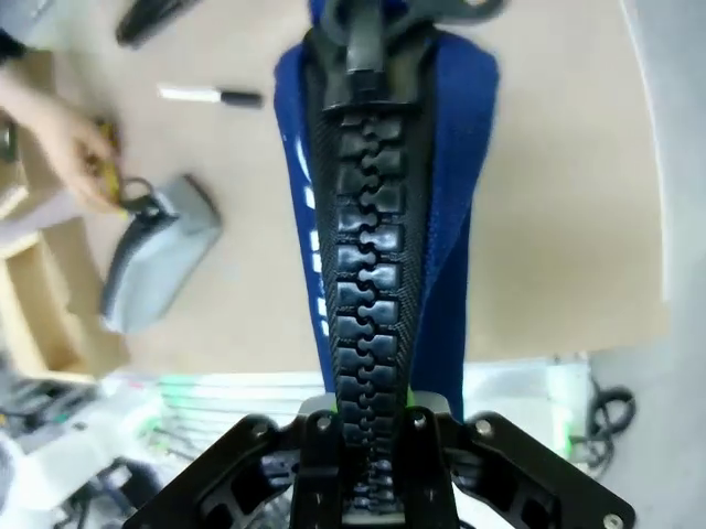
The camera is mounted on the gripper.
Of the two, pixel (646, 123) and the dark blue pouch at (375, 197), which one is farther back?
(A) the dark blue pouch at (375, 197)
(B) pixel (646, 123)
B

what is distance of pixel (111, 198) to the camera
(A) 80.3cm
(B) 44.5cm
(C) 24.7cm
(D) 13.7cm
B

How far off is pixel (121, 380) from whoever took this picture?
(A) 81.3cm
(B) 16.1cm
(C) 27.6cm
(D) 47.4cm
A

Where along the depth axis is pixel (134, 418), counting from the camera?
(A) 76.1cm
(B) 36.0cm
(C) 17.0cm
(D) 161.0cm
A

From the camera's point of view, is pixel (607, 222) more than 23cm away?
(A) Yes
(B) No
A

